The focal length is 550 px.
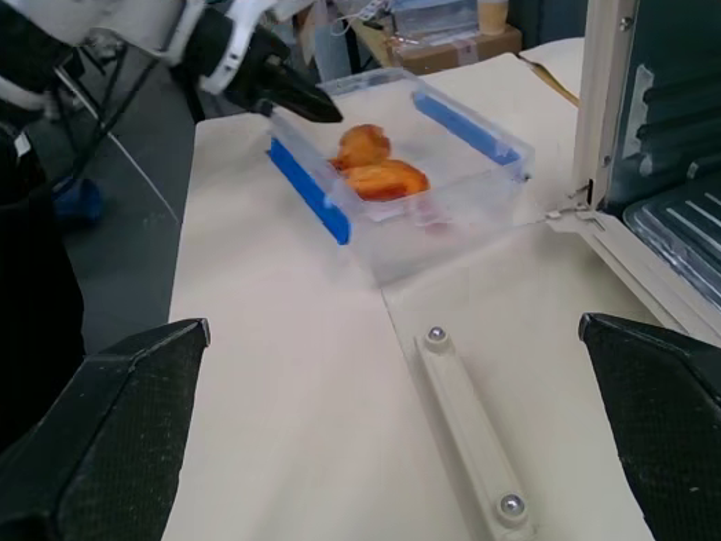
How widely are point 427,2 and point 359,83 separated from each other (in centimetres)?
55.6

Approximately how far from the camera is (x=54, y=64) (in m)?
0.367

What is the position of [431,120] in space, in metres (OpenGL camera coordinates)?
(0.071, 0.150, -0.547)

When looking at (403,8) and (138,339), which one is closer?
(138,339)

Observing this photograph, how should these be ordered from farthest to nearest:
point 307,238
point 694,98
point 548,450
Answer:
1. point 307,238
2. point 694,98
3. point 548,450

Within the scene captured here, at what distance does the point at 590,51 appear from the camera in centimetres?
30.8

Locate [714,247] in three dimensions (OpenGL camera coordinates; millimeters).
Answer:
(205, 14, -309)

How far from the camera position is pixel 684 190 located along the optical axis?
350 mm

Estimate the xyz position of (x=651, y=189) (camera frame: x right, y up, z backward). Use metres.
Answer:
(0.194, 0.054, -0.359)

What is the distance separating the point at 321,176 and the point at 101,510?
0.345 metres

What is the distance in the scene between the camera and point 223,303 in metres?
0.394

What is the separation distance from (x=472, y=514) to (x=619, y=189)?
0.229m

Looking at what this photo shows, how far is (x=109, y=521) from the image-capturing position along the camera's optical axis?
0.063 meters

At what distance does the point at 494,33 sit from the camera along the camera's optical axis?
1009 mm

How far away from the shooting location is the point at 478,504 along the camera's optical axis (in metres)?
0.247

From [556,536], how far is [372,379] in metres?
0.128

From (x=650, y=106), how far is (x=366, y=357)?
225 millimetres

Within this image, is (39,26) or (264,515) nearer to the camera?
(264,515)

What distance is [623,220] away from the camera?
362mm

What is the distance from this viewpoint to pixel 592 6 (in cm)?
29.6

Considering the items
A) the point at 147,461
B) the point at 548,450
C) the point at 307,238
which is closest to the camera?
the point at 147,461

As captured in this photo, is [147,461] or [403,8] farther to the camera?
[403,8]

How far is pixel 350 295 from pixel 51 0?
26.1 centimetres
